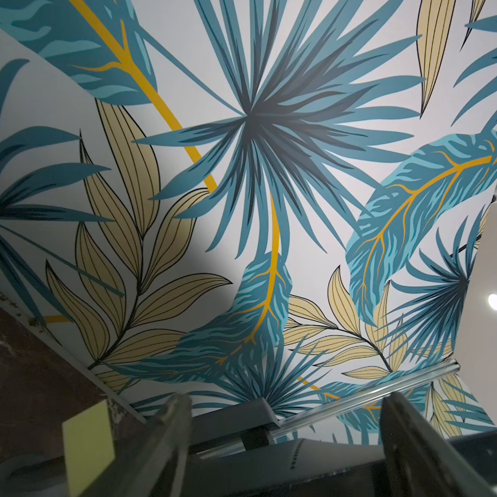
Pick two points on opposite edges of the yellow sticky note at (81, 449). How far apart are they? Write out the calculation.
Actual size ≈ 2.1 cm
Endpoints: (64, 451), (113, 446)
Size in pixels = √((113 − 64)² + (451 − 446)²) = 49 px
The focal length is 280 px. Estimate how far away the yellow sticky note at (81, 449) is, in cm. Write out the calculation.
Depth = focal length × actual size ÷ size in pixels = 280 × 2.1 ÷ 49 = 12.0 cm
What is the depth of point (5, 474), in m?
0.376
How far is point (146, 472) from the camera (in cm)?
6.6
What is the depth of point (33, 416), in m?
0.452
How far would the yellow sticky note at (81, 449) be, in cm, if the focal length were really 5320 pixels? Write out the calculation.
Depth = focal length × actual size ÷ size in pixels = 5320 × 2.1 ÷ 49 = 228.0 cm
